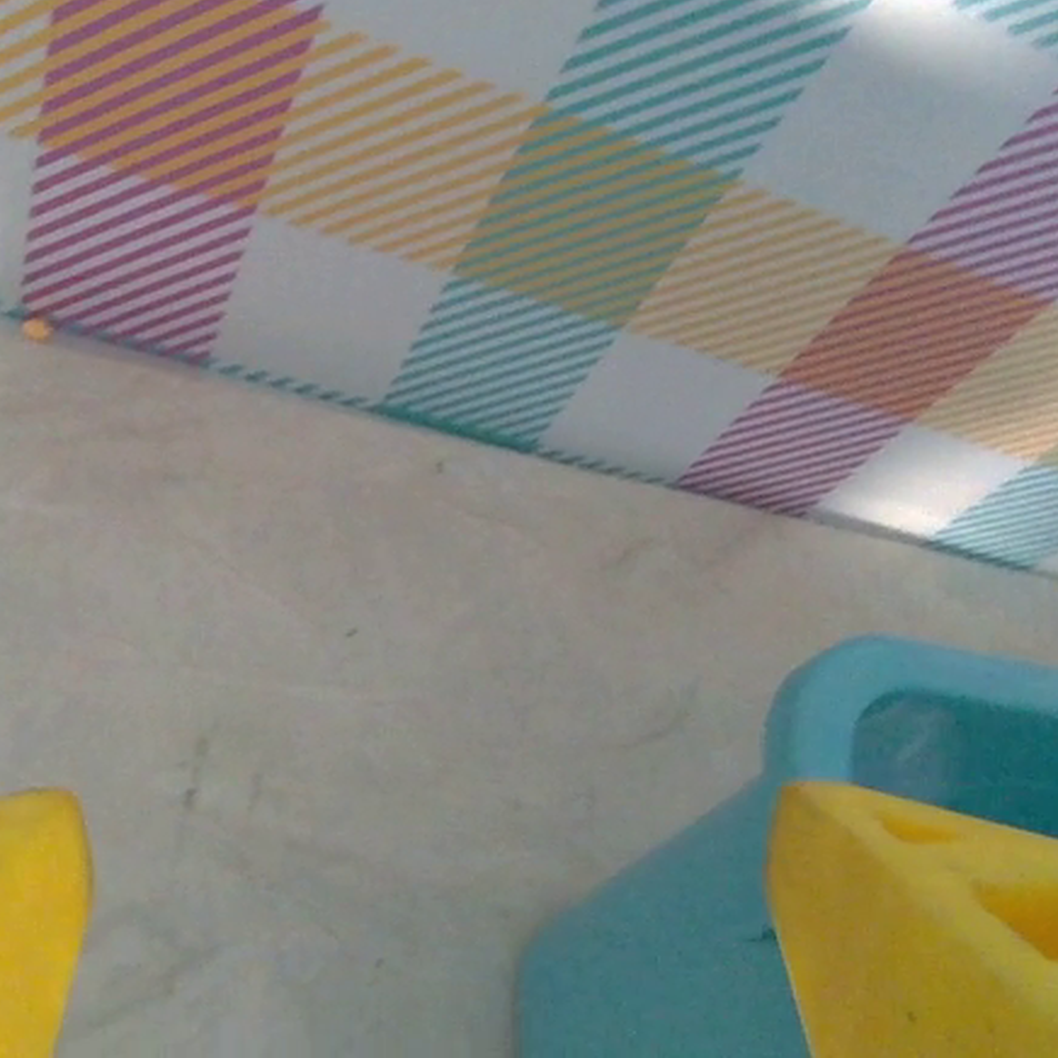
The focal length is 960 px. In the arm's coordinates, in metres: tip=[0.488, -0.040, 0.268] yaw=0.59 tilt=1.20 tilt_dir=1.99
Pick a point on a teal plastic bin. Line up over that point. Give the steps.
Teal plastic bin: pixel (666, 962)
Where the gripper would land: below the image
Offset right in the image ≈ 0.124 m
Offset up in the image ≈ 0.030 m
Image right, in the arm's axes = (cos(yaw), sin(yaw)) = (cos(0.59), sin(0.59)) = (0.831, 0.556)
Image up, in the arm's axes = (-sin(yaw), cos(yaw)) = (-0.556, 0.831)
Move = offset right × image right + offset up × image up = 0.124 × (0.831, 0.556) + 0.030 × (-0.556, 0.831) = (0.086, 0.094) m
Target = tip + move = (0.488, -0.040) + (0.086, 0.094) = (0.574, 0.054) m
Length of the move = √(0.086² + 0.094²) = 0.127 m
Lined up before moving (within 0.02 m)? 0.127 ≥ 0.02, so no
